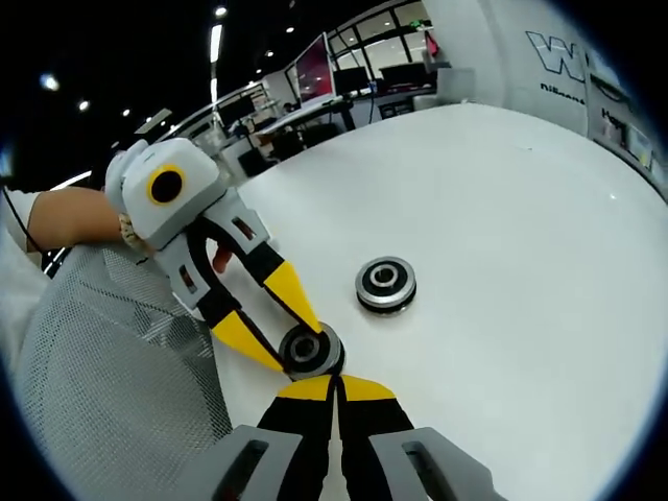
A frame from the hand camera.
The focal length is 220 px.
What is the depth separation between the spot at 297,328 and the spot at 381,255, the farther of the two?
[A] 3.0 cm
[B] 4.4 cm
[B]
What depth would a depth sensor at the camera report for the spot at 437,258?
[A] 36.0 cm
[B] 16.5 cm
[B]
Need the camera-distance difference: the spot at 304,165 minus the spot at 450,212.
[A] 46.0 cm
[B] 23.7 cm
[B]
In terms of distance from the camera, does the spot at 350,282 exceed the spot at 469,146?
[A] Yes
[B] No
[B]
